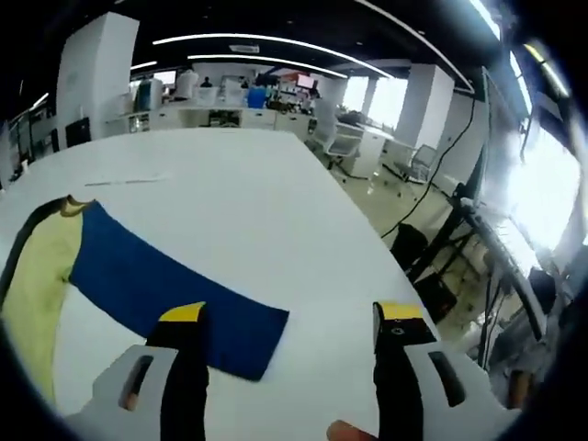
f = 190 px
The spot at (380,149) appears at a camera distance of one hundred one inches.
The front-to-back separation from the spot at (309,214) back to the spot at (174,73) is one hundred nine inches.
The distance of the spot at (380,149) from the spot at (193,136) is about one hundred five inches.
A string stretched from the spot at (174,73) to the spot at (238,292) would measure two hundred nineteen inches.
Judging by eye, the spot at (271,291) is nine inches from the camera.
Of the spot at (193,136) and the spot at (238,292), the camera is closer to the spot at (238,292).
The spot at (359,283) lies at roughly ten inches from the camera.
Measured in 3D, the distance from the spot at (359,283) to the spot at (309,214) is six inches.
